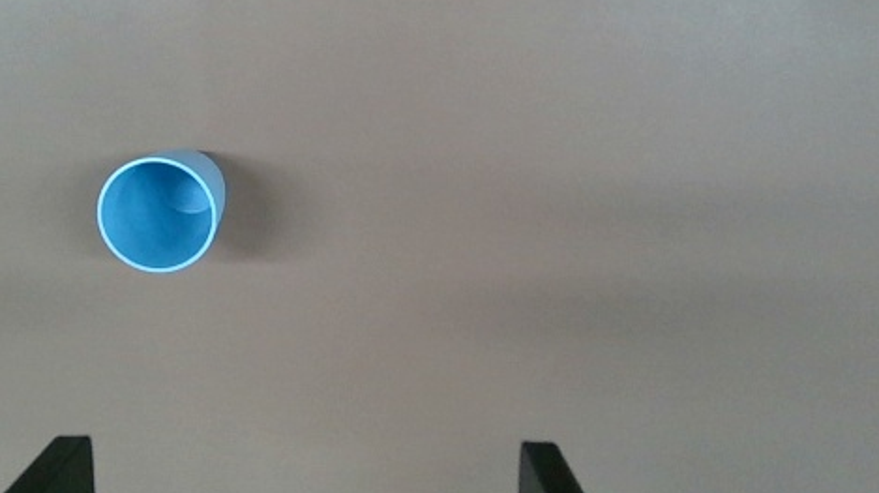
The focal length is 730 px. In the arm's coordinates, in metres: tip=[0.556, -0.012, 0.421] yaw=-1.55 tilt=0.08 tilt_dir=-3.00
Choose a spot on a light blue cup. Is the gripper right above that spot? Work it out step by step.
Light blue cup: pixel (162, 203)
Going straight down, the gripper lands at: (336, 166)
Gap right in the image ≈ -0.138 m
Gap up in the image ≈ -0.025 m
Image right, in the arm's axes = (cos(yaw), sin(yaw)) = (cos(-1.55), sin(-1.55)) = (0.021, -1.000)
Image up, in the arm's axes = (-sin(yaw), cos(yaw)) = (1.000, 0.021)
Move = gap right * image right + gap up * image up = -0.138 * (0.021, -1.000) + (-0.025) * (1.000, 0.021) = (-0.028, 0.137) m
New position = tip + move = (0.556, -0.012) + (-0.028, 0.137) = (0.528, 0.125) m
Length of the move = sqrt((-0.028)^2 + 0.137^2) = 0.140 m
Lined up (within 0.02 m)? 0.140 >= 0.02, so no
